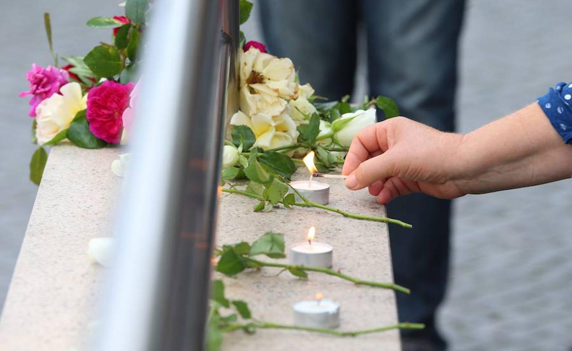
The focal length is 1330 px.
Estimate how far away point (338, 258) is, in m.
1.104
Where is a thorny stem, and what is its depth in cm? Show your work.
Position in the image: (327, 208)
Edge pixels: (222, 190), (411, 226)
Size in the image = sqrt((411 - 222)**2 + (226 - 190)**2) = 192 px
Actual size ~ 17.4 cm
Depth = focal length * actual size / size in the image = 1330 * 17.4 / 192 = 120.5 cm
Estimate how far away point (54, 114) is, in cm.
143.8
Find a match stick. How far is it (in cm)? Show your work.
Position in the image: (330, 175)
Edge pixels: (314, 174), (347, 176)
Size in the image = sqrt((347 - 314)**2 + (176 - 174)**2) = 33 px
Actual size ~ 3.4 cm
Depth = focal length * actual size / size in the image = 1330 * 3.4 / 33 = 137.0 cm
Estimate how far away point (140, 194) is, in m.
0.761
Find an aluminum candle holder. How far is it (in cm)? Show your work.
Position in the image: (311, 254)
Edge pixels: (288, 254), (333, 255)
Size in the image = sqrt((333 - 288)**2 + (255 - 254)**2) = 45 px
Actual size ~ 3.6 cm
Depth = focal length * actual size / size in the image = 1330 * 3.6 / 45 = 106.4 cm
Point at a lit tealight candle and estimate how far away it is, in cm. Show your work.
Position in the image: (312, 185)
Edge pixels: (305, 156), (317, 203)
Size in the image = sqrt((317 - 305)**2 + (203 - 156)**2) = 49 px
Actual size ~ 4.5 cm
Depth = focal length * actual size / size in the image = 1330 * 4.5 / 49 = 122.1 cm
